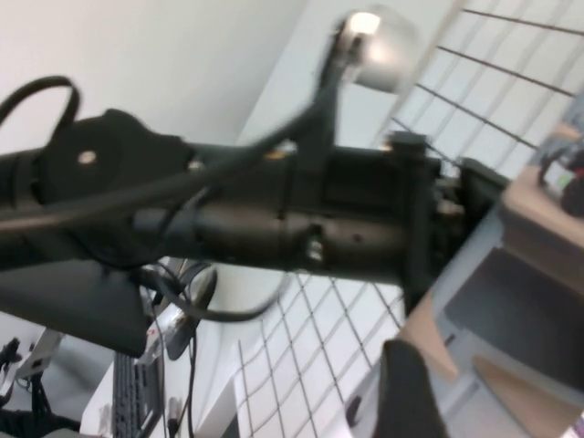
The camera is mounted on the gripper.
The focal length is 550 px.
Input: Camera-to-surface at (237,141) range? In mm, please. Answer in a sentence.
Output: The camera sees the surface at (237,141) at a depth of 1065 mm.
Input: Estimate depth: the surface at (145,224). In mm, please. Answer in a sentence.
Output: The distance from the camera to the surface at (145,224) comes out to 242 mm.
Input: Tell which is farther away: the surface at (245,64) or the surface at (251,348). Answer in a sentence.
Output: Looking at the surface at (245,64) and the surface at (251,348), the one further back is the surface at (245,64).
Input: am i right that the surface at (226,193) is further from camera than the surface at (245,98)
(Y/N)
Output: N.
